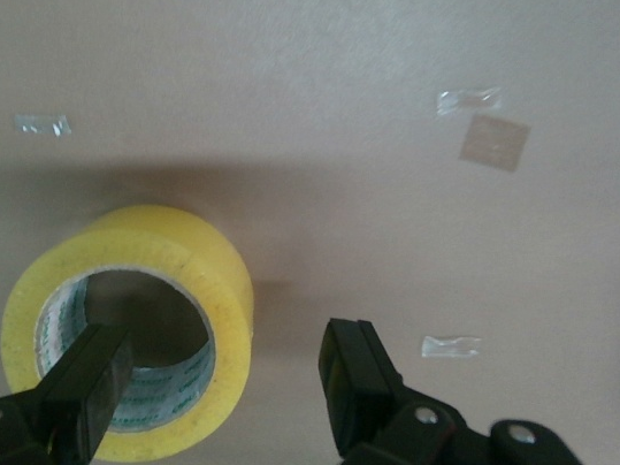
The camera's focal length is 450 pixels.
Check whether the width of the small brown block is under 1.4 centimeters.
Answer: nope
Taking depth into account, what's the distance between the small brown block @ <494, 139> and the tape @ <175, 404> (cm)?
Answer: approx. 19.8 centimeters
What depth would a depth sensor at the camera report for the tape @ <175, 404> (cm)?
Answer: approx. 20.3 centimeters
